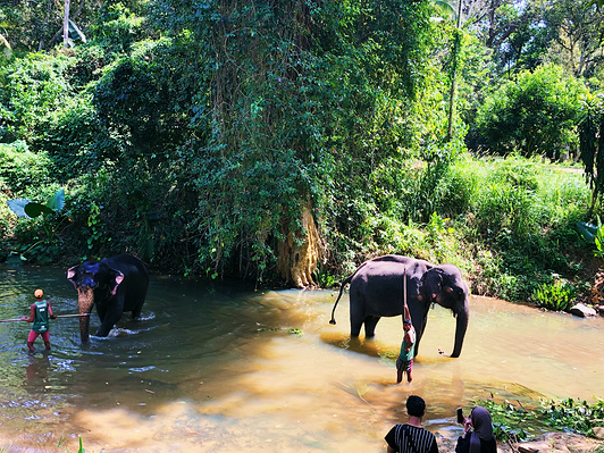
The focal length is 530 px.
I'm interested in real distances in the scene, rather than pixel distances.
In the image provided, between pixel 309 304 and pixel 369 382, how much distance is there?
14.6 ft

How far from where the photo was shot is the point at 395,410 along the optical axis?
22.3 feet

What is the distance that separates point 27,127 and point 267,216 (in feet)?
38.9

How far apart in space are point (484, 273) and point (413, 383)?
23.2 feet

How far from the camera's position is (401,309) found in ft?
29.3

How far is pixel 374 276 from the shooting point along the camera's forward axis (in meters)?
9.16

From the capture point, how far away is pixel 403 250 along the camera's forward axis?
1389cm

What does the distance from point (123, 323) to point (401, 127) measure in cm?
913

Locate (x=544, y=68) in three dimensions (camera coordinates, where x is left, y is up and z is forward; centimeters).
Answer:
(-940, 613, 2045)

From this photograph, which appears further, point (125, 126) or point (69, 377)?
point (125, 126)

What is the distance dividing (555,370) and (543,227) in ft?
23.6

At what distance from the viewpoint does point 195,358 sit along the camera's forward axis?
8457 mm

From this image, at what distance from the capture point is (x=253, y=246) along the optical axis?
1158 cm

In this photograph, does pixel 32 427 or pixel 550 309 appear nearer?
pixel 32 427

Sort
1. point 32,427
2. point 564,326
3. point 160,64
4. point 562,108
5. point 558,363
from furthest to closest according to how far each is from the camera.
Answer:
point 562,108 > point 160,64 > point 564,326 > point 558,363 > point 32,427

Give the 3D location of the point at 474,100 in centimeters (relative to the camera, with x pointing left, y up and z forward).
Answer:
(-873, 641, 2678)

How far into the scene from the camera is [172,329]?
32.5 ft

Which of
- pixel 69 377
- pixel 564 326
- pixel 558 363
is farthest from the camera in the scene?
pixel 564 326

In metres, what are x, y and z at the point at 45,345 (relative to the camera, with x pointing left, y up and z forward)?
(3.96, -1.84, 8.18)

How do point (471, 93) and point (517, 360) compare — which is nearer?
point (517, 360)

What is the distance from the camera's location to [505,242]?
14.8 m

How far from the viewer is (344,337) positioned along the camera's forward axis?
9.83m

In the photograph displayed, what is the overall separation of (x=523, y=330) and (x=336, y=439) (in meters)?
6.40
